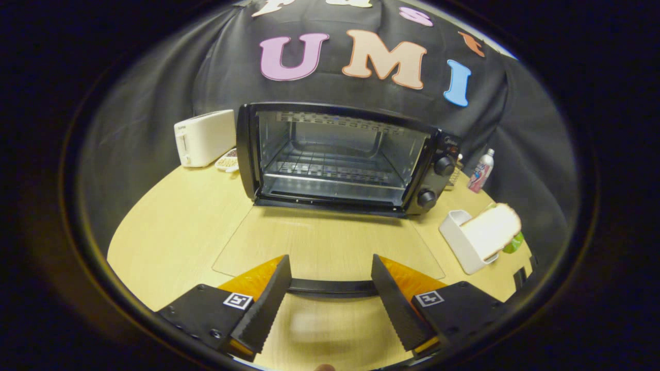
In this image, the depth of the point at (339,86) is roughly 54.1 centimetres.
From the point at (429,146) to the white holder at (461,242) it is 18.7 centimetres.
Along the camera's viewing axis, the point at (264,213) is 25.9 centimetres out.
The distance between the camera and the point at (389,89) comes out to 54.5 centimetres.
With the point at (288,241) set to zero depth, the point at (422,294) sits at -15.7 centimetres.
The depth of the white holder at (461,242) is 20.9 centimetres.
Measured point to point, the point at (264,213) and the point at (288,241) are 7.4 centimetres apart.
